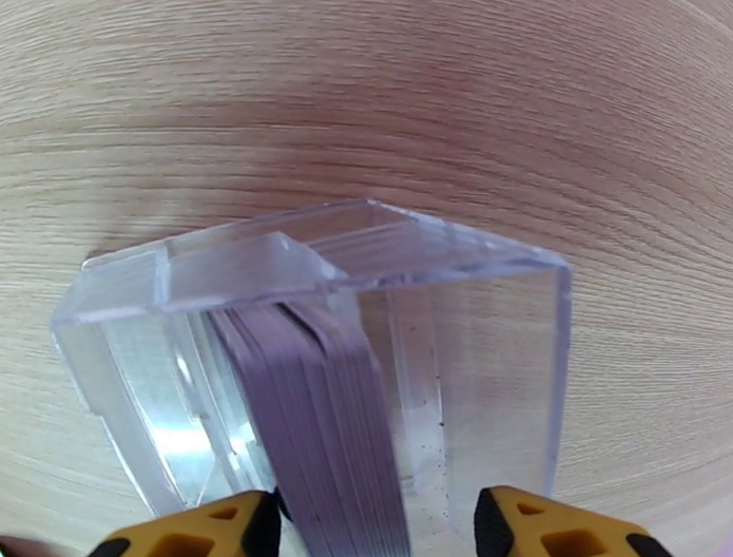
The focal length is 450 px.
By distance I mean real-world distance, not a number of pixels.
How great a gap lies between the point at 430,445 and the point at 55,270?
14.2cm

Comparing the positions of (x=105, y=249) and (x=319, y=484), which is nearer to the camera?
(x=319, y=484)

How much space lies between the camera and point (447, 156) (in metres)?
0.119

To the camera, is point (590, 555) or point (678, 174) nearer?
point (590, 555)

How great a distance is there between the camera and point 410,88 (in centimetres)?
11.2

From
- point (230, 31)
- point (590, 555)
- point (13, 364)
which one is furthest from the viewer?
point (13, 364)

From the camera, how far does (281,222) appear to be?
12.0 centimetres

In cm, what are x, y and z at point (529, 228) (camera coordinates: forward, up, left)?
(12.7, 1.5, -4.9)

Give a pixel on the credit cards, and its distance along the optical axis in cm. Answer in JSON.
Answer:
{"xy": [335, 422], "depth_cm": 7.4}

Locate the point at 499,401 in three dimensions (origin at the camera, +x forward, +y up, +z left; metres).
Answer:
(0.145, -0.042, -0.046)

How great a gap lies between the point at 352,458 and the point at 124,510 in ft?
0.470

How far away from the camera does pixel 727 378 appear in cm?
16.1

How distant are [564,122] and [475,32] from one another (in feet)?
0.125

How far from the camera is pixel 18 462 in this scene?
5.50 inches

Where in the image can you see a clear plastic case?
(484, 318)

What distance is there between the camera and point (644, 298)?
14.0cm

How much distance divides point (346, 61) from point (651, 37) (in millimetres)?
106

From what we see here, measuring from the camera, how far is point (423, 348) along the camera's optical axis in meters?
0.136

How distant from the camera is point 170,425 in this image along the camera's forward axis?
13.4 centimetres
